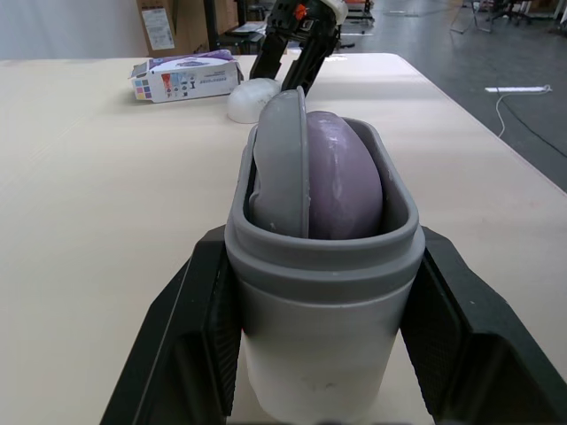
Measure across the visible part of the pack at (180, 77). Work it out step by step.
Physical size ≈ 11.8 cm
Edges: (132, 84), (240, 70)
Size in the image = √((240 − 132)² + (84 − 70)²) = 109 px
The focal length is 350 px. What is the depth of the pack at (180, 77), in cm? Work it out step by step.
Distance = focal length × physical size / size in the image = 350 × 11.8 / 109 = 37.9 cm
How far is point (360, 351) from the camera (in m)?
0.076
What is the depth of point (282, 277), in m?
0.063
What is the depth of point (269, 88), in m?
0.342
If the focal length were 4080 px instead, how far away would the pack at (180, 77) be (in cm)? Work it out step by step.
Distance = focal length × physical size / size in the image = 4080 × 11.8 / 109 = 441.7 cm
